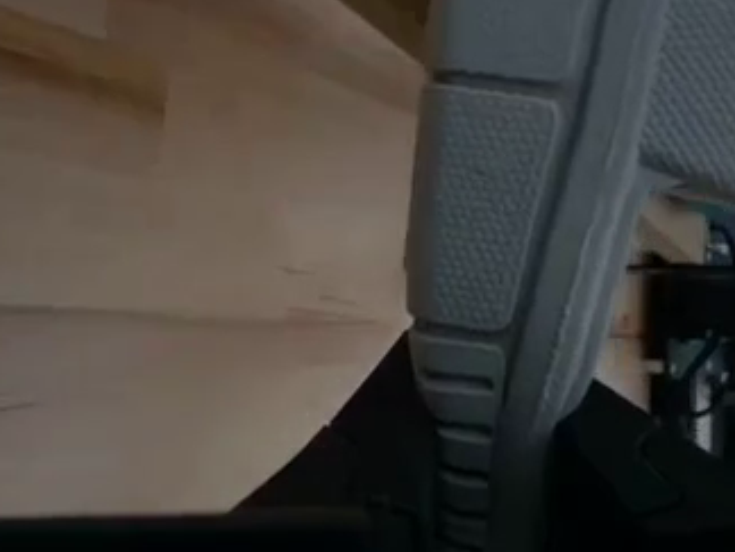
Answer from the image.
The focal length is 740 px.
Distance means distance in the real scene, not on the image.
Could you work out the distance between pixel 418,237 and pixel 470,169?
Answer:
That's roughly 9 millimeters.
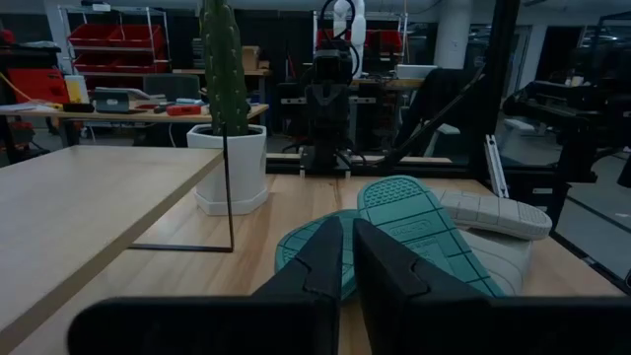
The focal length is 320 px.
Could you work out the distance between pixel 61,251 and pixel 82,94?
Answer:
That's roughly 2723 millimeters.
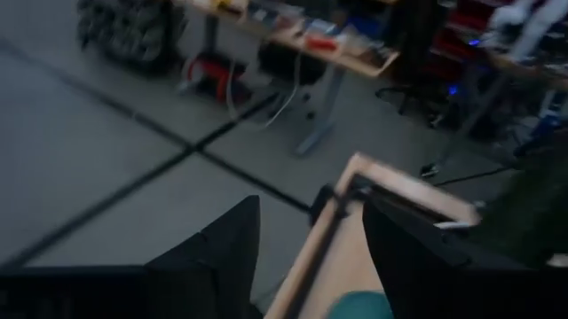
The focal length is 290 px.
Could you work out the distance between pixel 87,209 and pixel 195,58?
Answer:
That's roughly 1659 millimeters.
